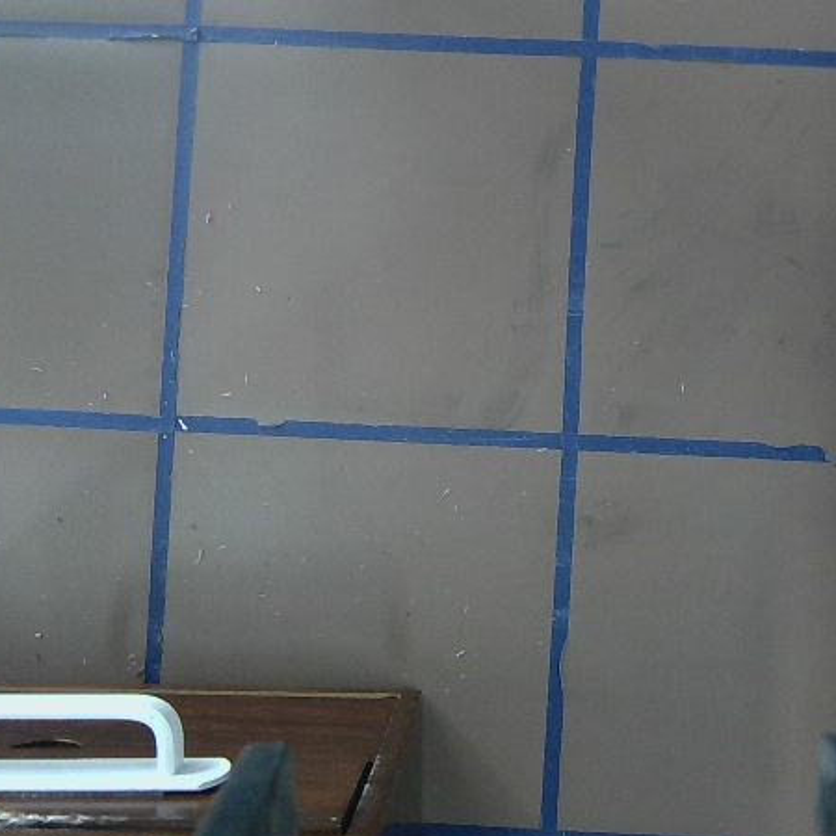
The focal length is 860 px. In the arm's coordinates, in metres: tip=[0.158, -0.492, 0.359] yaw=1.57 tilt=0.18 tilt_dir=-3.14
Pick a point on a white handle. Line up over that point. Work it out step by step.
White handle: pixel (173, 771)
Where the gripper would land: (512, 587)
Error right in the image ≈ -0.157 m
Error up in the image ≈ -0.069 m
Image right, in the arm's axes = (cos(yaw), sin(yaw)) = (cos(1.57), sin(1.57)) = (0.001, 1.000)
Image up, in the arm's axes = (-sin(yaw), cos(yaw)) = (-1.000, 0.001)
Move = error right × image right + error up × image up = -0.157 × (0.001, 1.000) + (-0.069) × (-1.000, 0.001) = (0.069, -0.157) m
Target = tip + move = (0.158, -0.492) + (0.069, -0.157) = (0.227, -0.649) m
Distance to move = √(0.069² + (-0.157)²) = 0.171 m
Lined up to begin with (within 0.02 m)? 0.171 ≥ 0.02, so no
